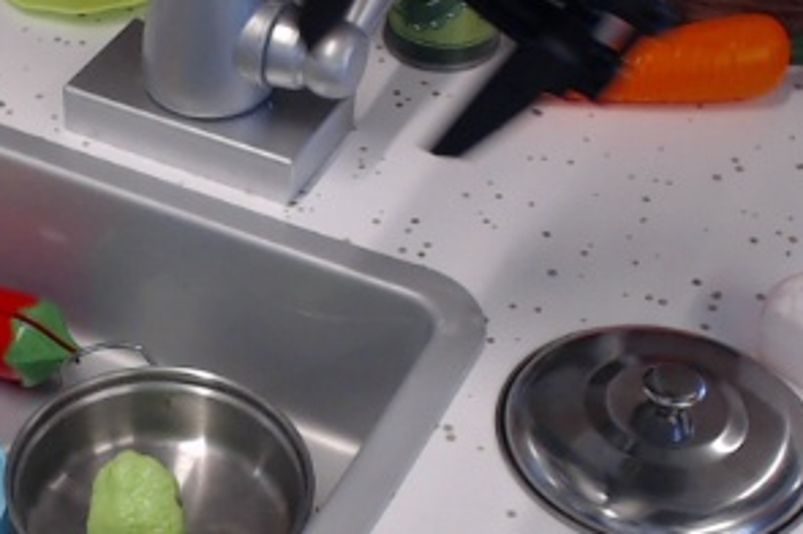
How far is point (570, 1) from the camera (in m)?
0.44
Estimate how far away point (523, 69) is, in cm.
43.1
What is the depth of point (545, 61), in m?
0.43
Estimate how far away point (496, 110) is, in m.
0.44
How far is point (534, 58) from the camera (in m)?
0.43
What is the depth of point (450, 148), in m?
0.46
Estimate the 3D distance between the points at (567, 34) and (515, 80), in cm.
1.8
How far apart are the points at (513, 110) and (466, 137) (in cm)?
1.7
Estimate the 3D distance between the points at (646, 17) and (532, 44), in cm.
2.9
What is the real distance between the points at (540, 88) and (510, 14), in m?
0.02
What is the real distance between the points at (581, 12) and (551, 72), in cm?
1.8
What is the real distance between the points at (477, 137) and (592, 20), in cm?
4.3
